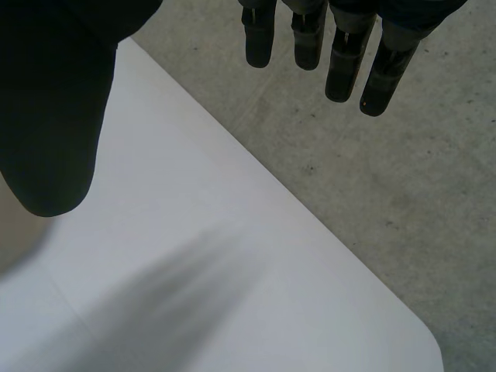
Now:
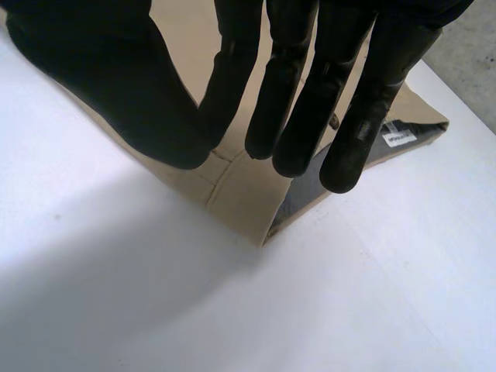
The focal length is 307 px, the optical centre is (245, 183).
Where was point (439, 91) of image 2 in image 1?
[276, 195]
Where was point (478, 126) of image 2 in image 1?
[310, 223]
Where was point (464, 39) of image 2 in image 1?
[290, 152]
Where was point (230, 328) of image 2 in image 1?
out of view
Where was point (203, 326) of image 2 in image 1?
out of view
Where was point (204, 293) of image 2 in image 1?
out of view
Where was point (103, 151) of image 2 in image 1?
out of view
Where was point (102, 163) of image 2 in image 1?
out of view
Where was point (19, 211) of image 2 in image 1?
out of view
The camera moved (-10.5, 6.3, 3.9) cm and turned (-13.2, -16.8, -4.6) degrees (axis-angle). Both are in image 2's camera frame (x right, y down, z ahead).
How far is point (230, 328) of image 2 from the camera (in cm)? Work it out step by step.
In image 1: out of view, so can't triangulate
Estimated depth ≈ 16.0 cm
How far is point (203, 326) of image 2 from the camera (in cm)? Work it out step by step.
In image 1: out of view, so can't triangulate
Estimated depth ≈ 15.4 cm
